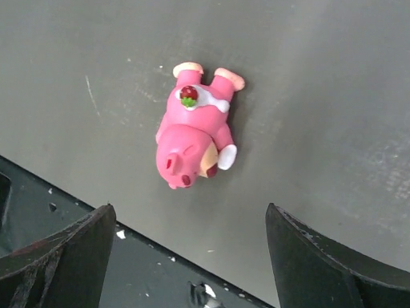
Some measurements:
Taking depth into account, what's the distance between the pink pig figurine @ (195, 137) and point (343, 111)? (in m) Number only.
0.076

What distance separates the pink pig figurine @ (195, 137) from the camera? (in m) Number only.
0.153

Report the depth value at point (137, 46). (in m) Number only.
0.188

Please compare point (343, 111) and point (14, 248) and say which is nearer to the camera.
point (343, 111)

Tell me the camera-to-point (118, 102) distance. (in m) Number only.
0.196

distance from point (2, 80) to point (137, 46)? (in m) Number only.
0.110

